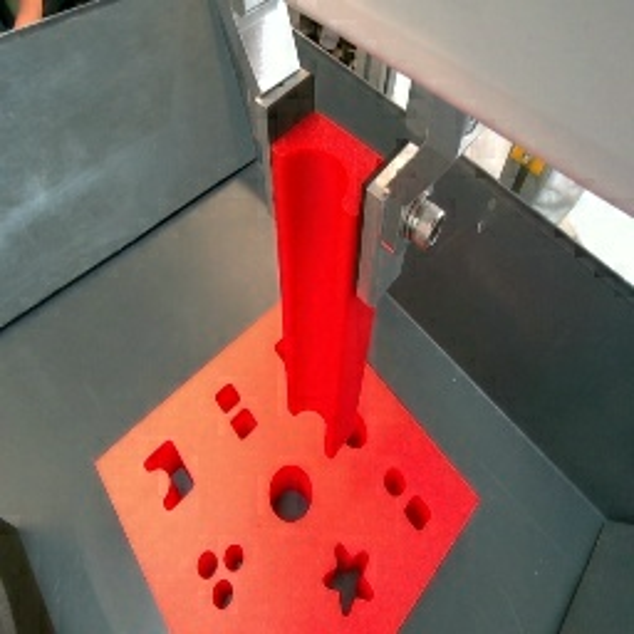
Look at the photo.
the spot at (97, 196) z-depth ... 47.2 cm
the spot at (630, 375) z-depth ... 31.5 cm
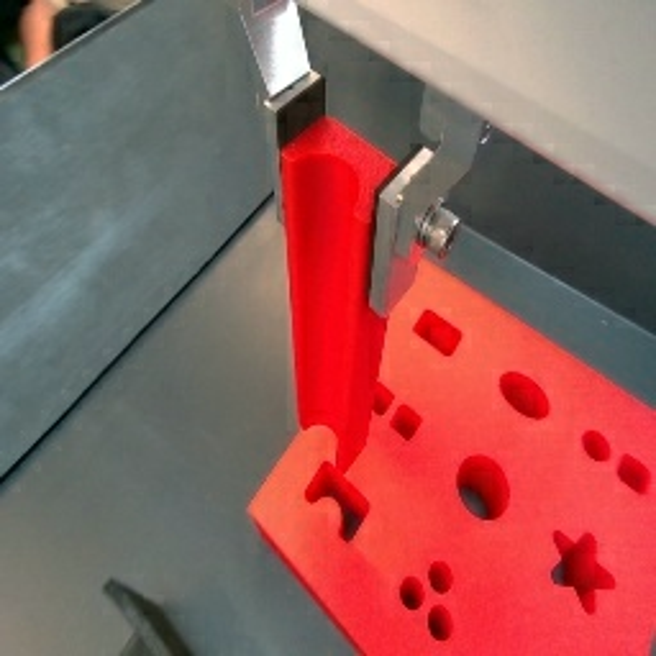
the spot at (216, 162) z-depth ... 46.5 cm
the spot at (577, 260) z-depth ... 39.5 cm
